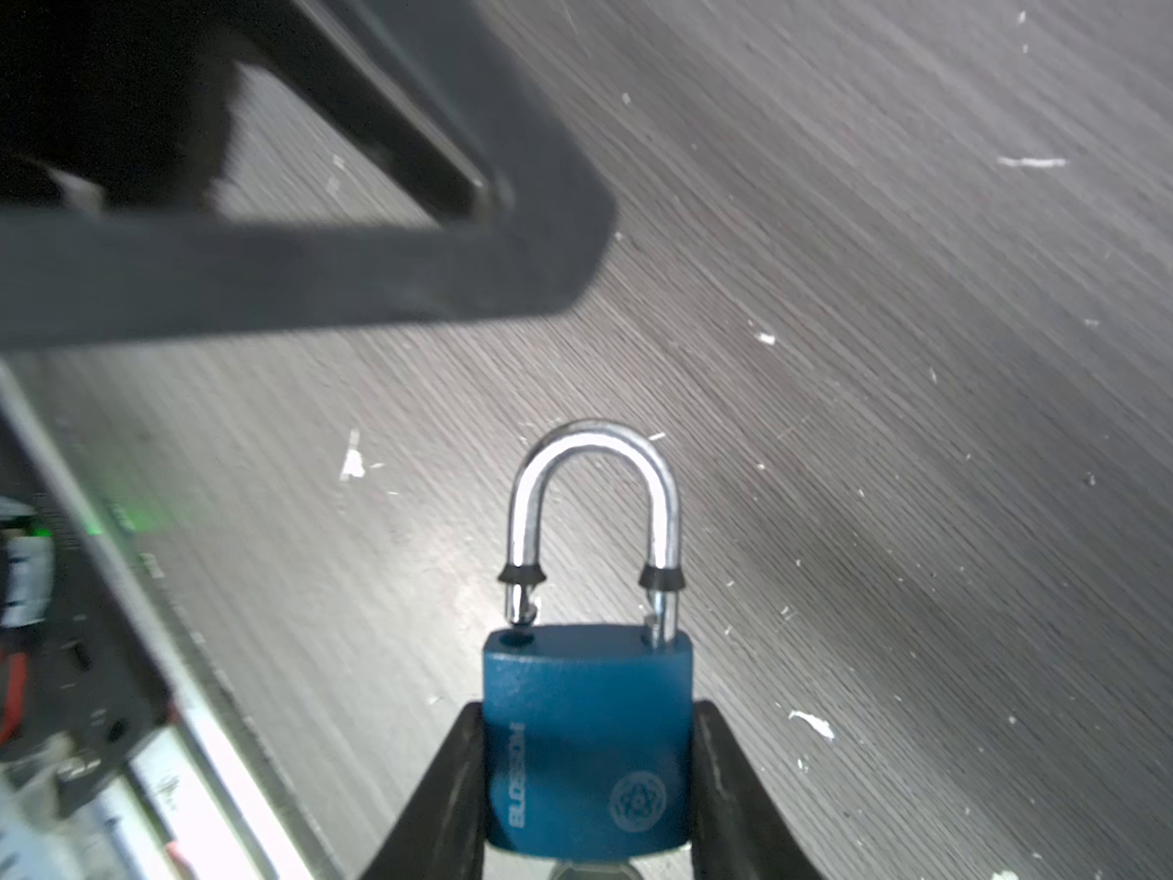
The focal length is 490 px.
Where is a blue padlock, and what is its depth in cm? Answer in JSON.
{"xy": [586, 691], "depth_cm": 8.1}
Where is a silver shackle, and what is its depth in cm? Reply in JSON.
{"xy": [577, 438], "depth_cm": 8.8}
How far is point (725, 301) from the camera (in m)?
0.198
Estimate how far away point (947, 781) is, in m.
0.170
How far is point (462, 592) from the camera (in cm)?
20.1
